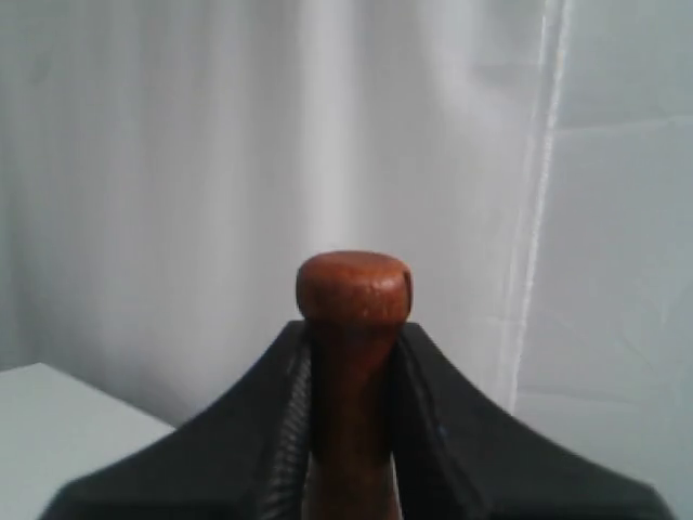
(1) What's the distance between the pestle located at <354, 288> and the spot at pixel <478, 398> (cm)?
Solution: It's about 3.2cm.
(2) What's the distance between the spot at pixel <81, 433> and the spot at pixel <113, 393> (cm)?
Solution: It's about 23.7cm.
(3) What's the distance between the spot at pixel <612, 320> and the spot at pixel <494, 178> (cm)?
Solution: It's about 16.0cm.
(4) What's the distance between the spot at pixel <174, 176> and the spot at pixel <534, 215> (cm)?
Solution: It's about 49.3cm.
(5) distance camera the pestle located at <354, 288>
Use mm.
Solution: The pestle located at <354, 288> sits about 105mm away.
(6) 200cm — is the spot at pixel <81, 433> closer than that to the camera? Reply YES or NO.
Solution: YES
